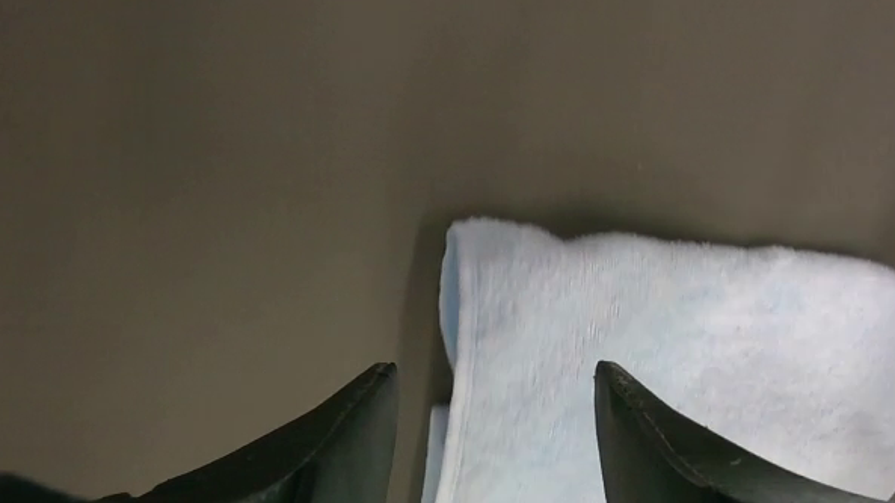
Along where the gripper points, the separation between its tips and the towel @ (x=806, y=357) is 108 millimeters.
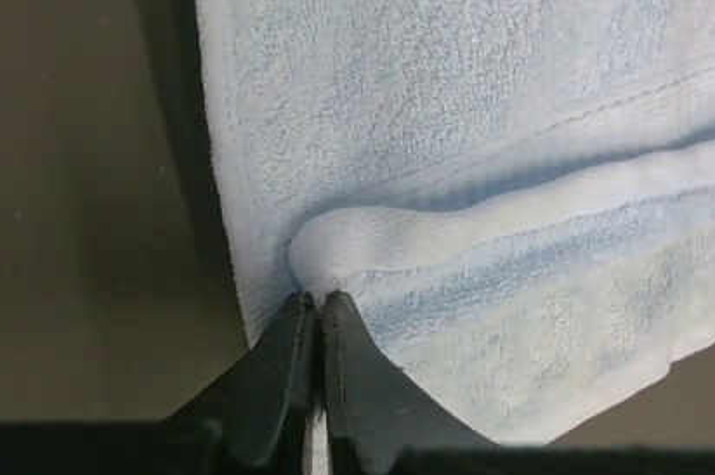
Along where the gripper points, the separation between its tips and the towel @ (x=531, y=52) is 62 millimeters.
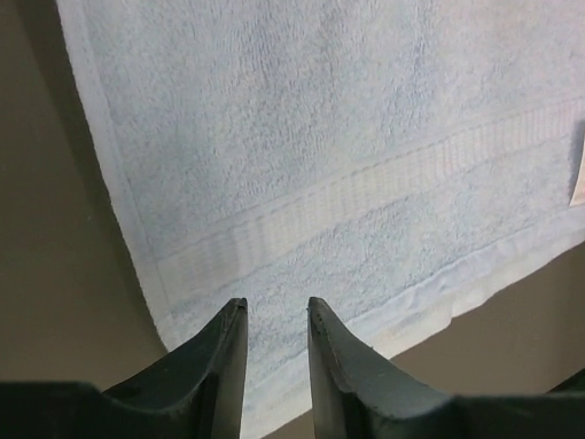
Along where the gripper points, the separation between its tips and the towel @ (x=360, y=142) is 77 millimeters.
